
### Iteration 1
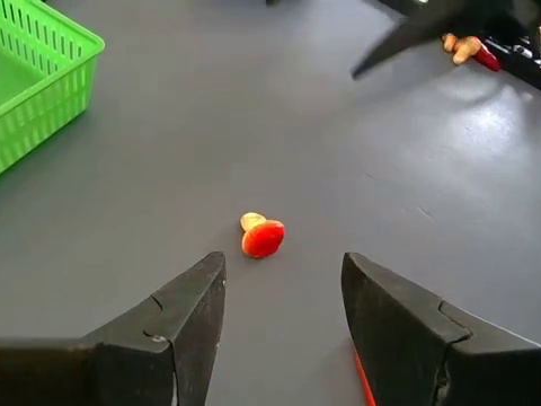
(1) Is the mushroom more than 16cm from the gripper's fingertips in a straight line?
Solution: No

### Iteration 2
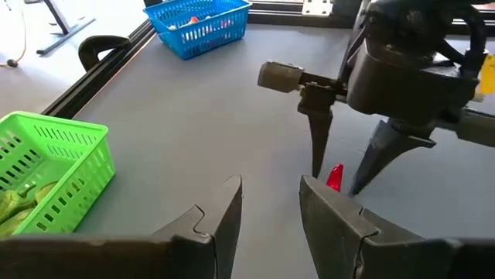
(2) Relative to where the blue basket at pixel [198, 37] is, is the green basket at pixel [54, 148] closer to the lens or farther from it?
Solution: Closer
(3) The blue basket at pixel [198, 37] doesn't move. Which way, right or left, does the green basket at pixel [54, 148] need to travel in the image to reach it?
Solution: Right
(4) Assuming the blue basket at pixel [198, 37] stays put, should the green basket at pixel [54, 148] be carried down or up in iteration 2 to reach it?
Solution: Up
